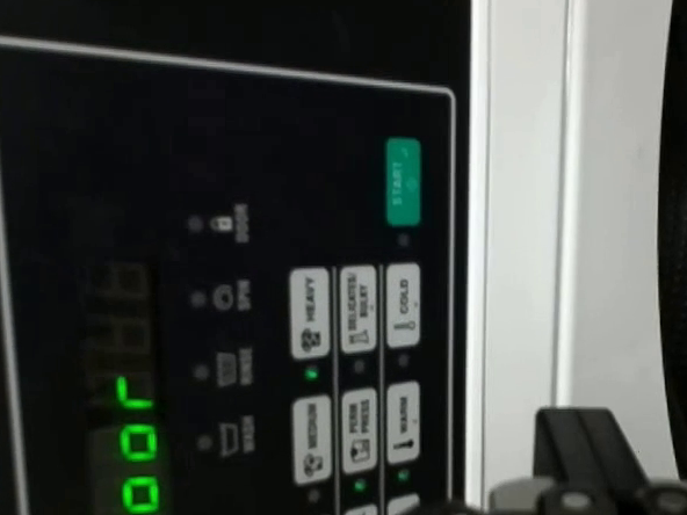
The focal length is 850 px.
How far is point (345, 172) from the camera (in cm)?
22.2
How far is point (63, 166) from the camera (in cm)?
17.9
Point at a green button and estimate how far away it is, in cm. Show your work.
Pixel: (403, 149)
Edge pixels: (403, 138), (403, 226)
Size in the image = 226 - 138 = 88 px
Real size: about 2.4 cm
Distance from the camera = focal length * real size / size in the image = 850 * 2.4 / 88 = 23.2 cm
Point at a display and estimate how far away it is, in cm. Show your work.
Pixel: (129, 487)
Edge pixels: (90, 423), (159, 419)
Size in the image = sqrt((159 - 90)^2 + (423 - 419)^2) = 69 px
Real size: about 1.5 cm
Distance from the camera = focal length * real size / size in the image = 850 * 1.5 / 69 = 18.5 cm
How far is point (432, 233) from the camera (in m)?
0.242
